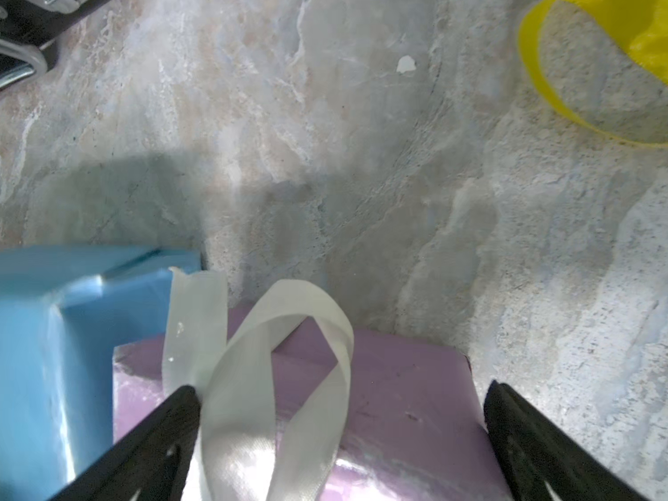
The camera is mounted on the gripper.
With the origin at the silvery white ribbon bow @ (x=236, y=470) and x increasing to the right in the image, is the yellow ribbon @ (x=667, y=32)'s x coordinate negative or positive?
positive

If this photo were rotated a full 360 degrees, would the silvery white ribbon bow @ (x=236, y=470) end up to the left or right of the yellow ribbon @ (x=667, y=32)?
left

